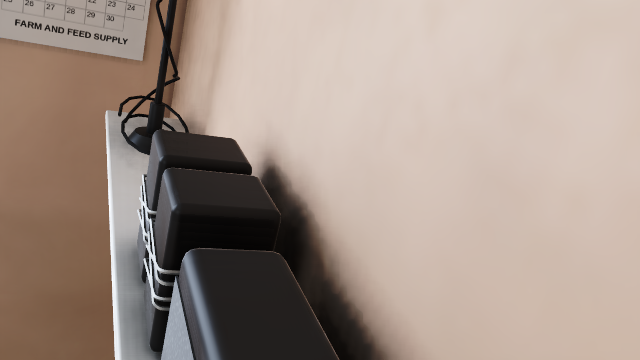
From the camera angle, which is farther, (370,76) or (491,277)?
(370,76)

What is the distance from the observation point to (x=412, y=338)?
34.4cm

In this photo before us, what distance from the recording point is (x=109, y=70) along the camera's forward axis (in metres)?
1.25

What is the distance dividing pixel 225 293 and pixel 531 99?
0.22 m

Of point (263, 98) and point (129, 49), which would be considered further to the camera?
point (129, 49)

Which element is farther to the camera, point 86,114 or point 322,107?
point 86,114

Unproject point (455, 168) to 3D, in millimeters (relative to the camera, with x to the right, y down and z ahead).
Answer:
(74, -6, 320)

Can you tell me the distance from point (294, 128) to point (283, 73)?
0.255 ft

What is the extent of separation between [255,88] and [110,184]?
0.819ft

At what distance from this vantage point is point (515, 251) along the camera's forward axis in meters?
0.27

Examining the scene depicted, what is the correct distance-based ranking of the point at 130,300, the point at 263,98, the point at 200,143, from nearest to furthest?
the point at 130,300
the point at 200,143
the point at 263,98

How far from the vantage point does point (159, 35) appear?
1.25m

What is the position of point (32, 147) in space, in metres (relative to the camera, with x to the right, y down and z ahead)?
(-0.619, -0.070, 1.256)

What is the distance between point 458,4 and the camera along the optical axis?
33.2 cm

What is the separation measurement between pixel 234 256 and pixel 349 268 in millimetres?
84

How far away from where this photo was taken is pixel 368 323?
0.39 metres

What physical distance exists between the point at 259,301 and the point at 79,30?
3.314ft

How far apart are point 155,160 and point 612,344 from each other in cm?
44.1

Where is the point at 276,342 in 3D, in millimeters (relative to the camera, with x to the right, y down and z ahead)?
(-25, 94, 338)

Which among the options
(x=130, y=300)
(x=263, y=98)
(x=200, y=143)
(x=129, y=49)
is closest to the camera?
(x=130, y=300)

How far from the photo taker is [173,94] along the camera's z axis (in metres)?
1.30

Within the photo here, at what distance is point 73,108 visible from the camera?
49.30 inches

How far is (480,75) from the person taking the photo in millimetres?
308
